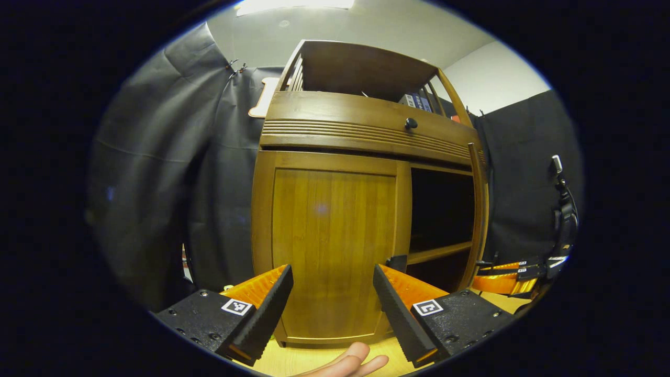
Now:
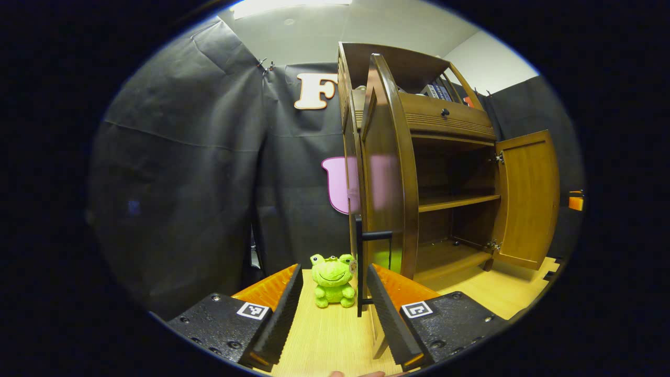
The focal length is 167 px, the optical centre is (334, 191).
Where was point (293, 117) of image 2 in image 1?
[245, 125]
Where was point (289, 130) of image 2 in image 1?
[238, 140]
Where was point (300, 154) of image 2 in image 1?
[243, 168]
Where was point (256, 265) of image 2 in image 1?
[189, 278]
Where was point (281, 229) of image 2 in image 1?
[213, 248]
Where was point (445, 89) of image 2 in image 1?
[427, 102]
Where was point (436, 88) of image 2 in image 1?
[416, 100]
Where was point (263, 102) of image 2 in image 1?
[216, 108]
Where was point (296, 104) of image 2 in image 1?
[250, 112]
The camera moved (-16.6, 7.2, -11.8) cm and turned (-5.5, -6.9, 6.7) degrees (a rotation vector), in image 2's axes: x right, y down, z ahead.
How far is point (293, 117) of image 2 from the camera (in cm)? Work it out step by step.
Same point in image 1: (245, 125)
Lens distortion: too large to triangulate
Depth ≈ 77.3 cm
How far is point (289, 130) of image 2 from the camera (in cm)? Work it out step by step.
Same point in image 1: (238, 140)
Lens distortion: too large to triangulate
Depth ≈ 77.5 cm
